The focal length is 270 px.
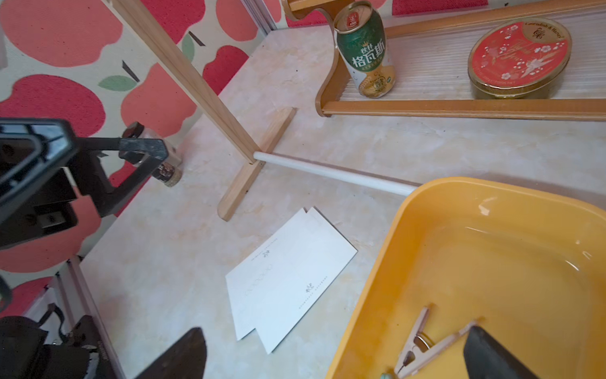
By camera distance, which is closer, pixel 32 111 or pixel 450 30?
pixel 450 30

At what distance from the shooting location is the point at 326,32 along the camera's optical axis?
0.63 metres

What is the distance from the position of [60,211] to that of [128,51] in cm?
56.8

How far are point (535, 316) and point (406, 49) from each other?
0.40 meters

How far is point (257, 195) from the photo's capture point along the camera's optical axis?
451 millimetres

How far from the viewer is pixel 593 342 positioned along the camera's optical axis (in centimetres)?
17.4

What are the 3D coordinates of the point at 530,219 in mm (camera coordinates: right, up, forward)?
(193, -24, 209)

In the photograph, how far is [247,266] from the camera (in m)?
0.39

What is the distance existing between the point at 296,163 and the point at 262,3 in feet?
1.94

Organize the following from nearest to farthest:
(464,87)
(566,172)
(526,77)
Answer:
(566,172)
(526,77)
(464,87)

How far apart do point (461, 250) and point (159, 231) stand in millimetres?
511

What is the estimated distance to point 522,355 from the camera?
0.632ft

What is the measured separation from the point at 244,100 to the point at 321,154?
12.20 inches

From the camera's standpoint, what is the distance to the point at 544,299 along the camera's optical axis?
0.657 ft

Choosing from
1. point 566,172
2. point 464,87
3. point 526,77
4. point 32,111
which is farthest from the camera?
point 32,111

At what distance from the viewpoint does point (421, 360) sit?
219 mm

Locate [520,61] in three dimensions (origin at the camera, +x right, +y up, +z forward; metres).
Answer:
(0.244, 0.134, 0.278)

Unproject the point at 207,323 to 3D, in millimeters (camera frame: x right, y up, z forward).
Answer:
(-123, -164, 371)

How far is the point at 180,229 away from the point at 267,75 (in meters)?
0.38

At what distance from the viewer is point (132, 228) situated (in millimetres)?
594

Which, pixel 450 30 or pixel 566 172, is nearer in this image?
pixel 566 172

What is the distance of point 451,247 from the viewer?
25.5cm

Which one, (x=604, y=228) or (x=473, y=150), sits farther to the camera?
(x=473, y=150)
